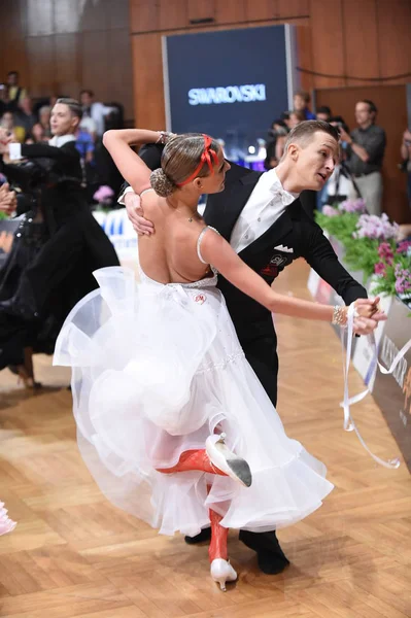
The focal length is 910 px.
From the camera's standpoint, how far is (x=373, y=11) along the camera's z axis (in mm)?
12984

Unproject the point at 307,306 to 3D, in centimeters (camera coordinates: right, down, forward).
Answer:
(31, -1, 281)

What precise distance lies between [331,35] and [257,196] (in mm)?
10722

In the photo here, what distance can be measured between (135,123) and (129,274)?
37.0 feet

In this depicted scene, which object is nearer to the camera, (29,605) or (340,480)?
(29,605)

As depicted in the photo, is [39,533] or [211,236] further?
[39,533]

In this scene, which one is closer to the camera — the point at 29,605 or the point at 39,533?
the point at 29,605

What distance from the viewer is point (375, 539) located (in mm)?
3352

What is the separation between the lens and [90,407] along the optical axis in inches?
120

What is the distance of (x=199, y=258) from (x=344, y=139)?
7233 millimetres

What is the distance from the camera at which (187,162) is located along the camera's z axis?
9.24ft

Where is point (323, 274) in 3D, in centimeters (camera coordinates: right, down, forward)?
(40, -12, 310)

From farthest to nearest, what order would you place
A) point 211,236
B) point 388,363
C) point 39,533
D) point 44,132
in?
point 44,132 > point 388,363 > point 39,533 > point 211,236

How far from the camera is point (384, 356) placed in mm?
4824

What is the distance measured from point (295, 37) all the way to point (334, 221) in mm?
6038

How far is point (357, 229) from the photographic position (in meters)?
7.08

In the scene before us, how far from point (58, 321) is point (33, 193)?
834 millimetres

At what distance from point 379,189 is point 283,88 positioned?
280 cm

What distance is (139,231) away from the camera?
2988mm

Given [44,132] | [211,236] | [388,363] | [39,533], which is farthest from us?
[44,132]

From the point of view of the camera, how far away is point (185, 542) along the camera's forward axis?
345 centimetres

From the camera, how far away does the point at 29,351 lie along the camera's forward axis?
5.98 metres

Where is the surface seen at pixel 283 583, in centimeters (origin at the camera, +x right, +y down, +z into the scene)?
(26, 91, 304)
